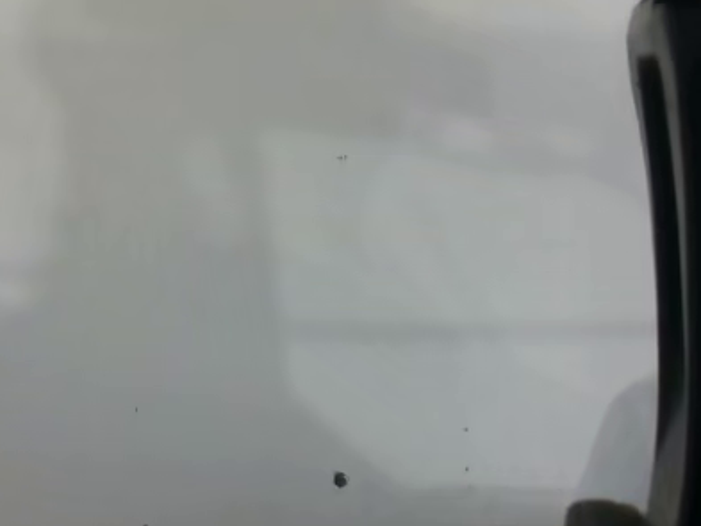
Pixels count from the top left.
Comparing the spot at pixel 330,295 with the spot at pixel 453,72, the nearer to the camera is the spot at pixel 330,295.
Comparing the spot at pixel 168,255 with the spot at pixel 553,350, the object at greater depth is the spot at pixel 553,350.
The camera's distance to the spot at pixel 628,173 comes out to 398 millimeters.
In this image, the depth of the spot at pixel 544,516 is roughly 318 millimeters.
